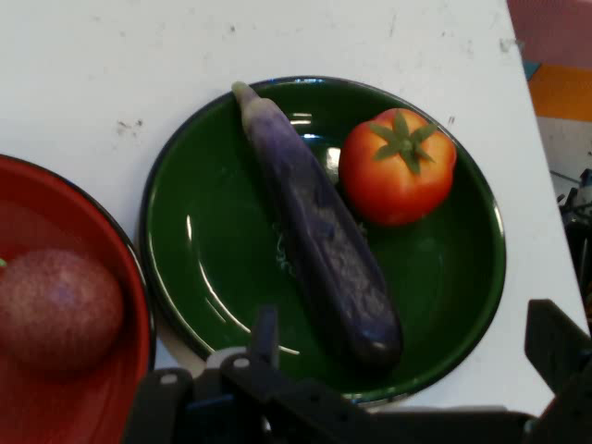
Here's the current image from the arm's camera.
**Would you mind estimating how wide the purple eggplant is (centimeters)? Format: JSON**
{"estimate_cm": 4.5}

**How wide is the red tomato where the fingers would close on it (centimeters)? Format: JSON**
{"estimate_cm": 7.3}

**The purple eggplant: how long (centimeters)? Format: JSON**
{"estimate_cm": 18.1}

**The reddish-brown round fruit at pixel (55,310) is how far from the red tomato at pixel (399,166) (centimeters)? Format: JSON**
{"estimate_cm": 20.3}

